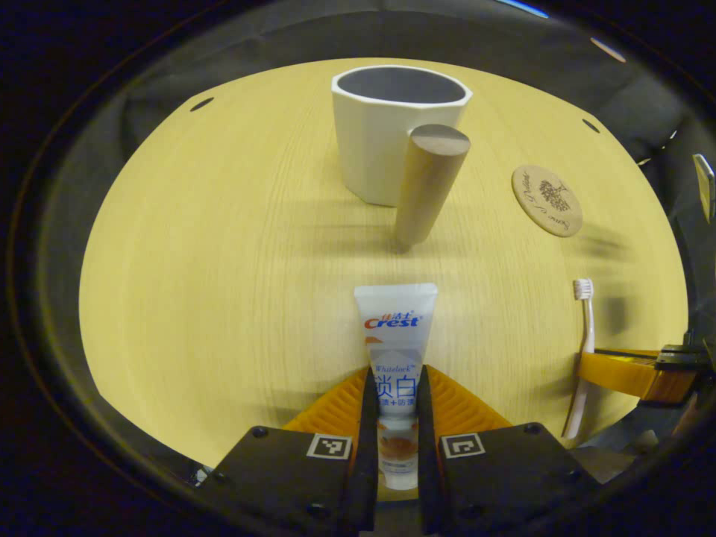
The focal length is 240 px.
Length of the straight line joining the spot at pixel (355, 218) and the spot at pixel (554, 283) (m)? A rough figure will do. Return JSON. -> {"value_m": 0.18}
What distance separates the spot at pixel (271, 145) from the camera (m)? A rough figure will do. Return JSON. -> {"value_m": 0.21}
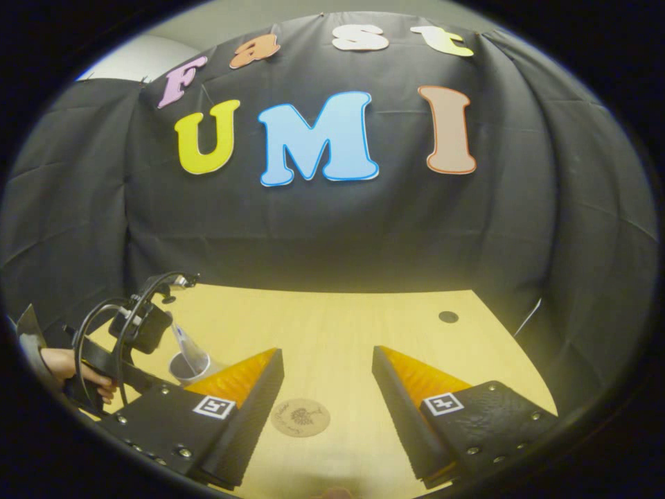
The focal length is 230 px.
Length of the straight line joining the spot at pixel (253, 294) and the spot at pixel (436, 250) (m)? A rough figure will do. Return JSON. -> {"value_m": 0.55}
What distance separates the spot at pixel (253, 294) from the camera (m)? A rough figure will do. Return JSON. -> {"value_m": 0.63}
